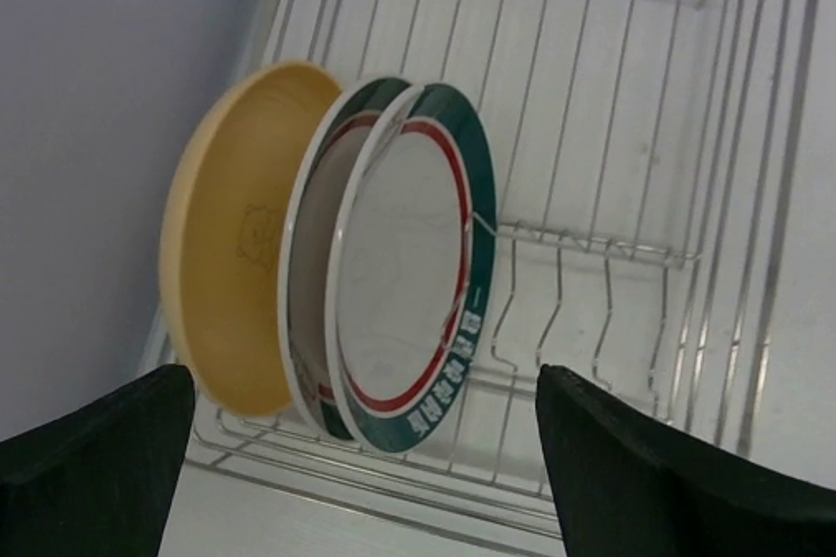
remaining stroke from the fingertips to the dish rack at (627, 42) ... 0.357 meters.
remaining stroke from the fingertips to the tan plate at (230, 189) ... 0.171 meters.
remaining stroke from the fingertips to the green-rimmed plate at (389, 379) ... 0.114 meters.
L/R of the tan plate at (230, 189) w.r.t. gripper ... Left.
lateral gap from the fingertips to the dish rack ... Right by 0.178 meters.
